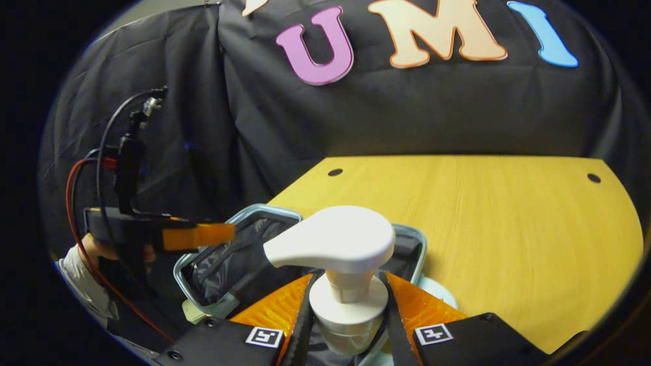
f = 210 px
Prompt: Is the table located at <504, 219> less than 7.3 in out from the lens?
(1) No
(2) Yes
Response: 1

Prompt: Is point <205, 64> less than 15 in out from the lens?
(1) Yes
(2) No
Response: 2

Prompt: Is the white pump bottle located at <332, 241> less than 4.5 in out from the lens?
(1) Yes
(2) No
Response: 1

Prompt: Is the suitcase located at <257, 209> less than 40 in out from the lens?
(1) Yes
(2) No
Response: 1

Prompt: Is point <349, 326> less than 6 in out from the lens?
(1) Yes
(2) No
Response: 1

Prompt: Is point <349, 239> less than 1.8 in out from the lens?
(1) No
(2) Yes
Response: 1

